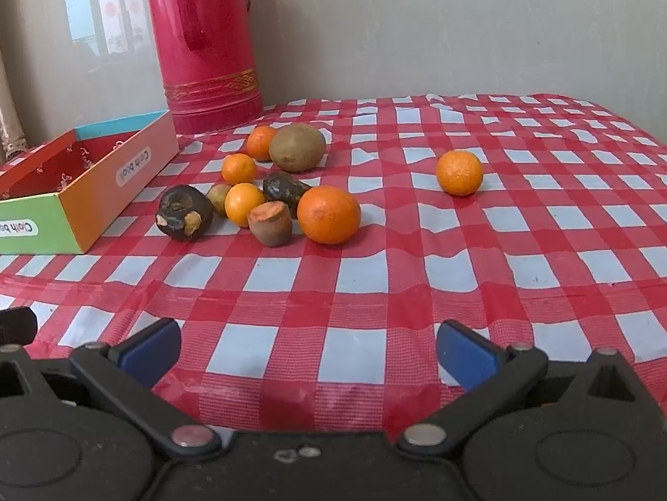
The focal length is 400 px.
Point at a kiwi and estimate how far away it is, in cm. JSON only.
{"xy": [298, 146], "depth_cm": 35.3}
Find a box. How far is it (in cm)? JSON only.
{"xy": [56, 201], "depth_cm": 25.8}
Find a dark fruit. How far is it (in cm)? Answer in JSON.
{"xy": [186, 212], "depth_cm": 27.8}
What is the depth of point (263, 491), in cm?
4.5
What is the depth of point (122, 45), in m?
0.624
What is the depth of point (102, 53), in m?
0.634
